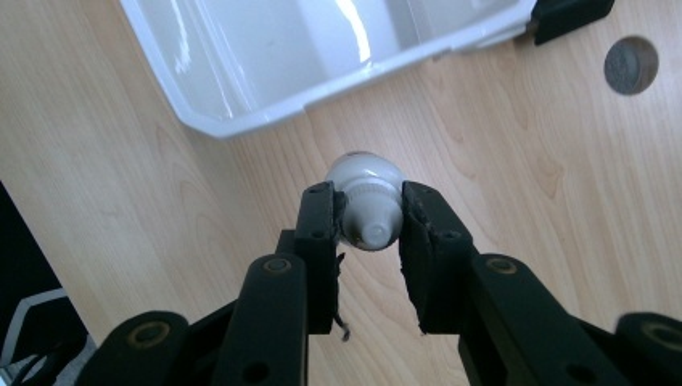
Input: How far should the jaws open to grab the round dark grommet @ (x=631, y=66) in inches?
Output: 1.9 in
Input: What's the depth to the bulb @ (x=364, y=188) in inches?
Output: 4.1 in
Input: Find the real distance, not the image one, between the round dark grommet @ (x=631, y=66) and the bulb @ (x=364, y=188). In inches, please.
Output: 12.9 in
